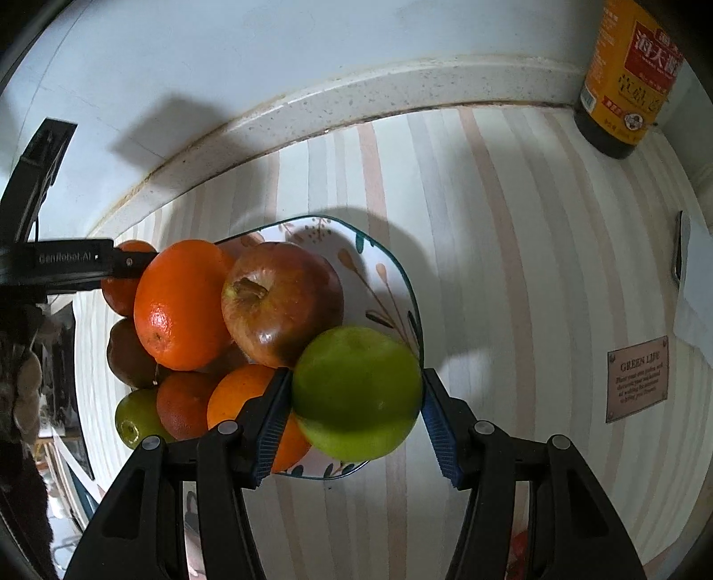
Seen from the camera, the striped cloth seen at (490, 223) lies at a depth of 15.3cm.
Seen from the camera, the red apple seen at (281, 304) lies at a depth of 11.8cm.
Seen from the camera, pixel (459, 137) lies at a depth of 16.6cm.
